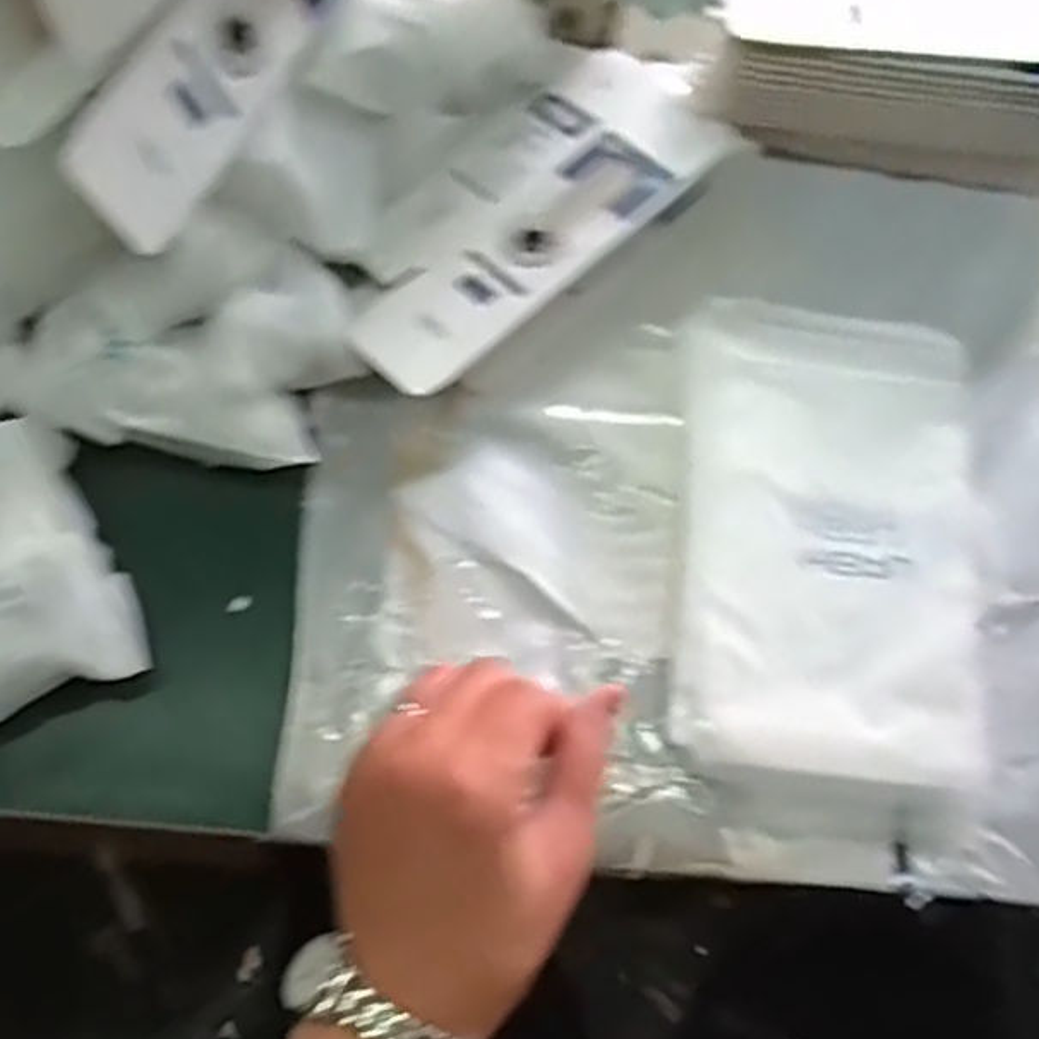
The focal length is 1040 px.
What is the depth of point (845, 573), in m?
0.447
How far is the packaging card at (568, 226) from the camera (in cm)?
46.6
